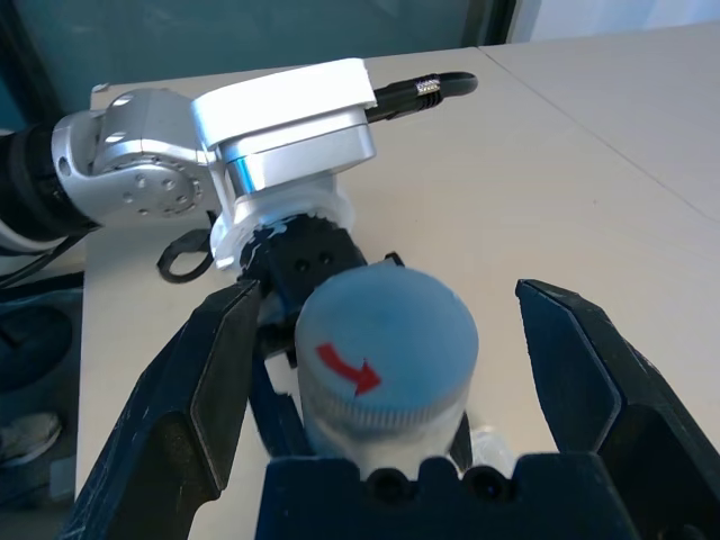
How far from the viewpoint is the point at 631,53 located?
2.453 feet

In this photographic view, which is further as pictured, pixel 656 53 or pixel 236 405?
pixel 656 53

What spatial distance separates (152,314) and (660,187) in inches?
19.97

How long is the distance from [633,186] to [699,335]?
0.647ft

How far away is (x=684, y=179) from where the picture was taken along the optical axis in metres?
0.47

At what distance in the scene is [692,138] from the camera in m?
0.54

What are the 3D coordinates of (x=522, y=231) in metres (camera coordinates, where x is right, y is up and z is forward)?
(0.156, 0.036, 0.410)

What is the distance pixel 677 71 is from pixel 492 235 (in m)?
0.56

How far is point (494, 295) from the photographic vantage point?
13.92 inches

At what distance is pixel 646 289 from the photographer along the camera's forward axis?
0.36 metres

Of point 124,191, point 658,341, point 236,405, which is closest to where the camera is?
point 236,405

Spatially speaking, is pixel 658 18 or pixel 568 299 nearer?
pixel 568 299

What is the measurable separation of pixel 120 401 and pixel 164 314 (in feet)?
0.23

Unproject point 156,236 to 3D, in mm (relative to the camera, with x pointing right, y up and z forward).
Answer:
(-173, 29, 389)

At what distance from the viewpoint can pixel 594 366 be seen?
0.08 metres

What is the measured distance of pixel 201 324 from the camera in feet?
0.31

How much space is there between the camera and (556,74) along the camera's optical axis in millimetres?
675

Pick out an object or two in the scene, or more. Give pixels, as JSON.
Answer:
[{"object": "round grey cap", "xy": [381, 344]}]
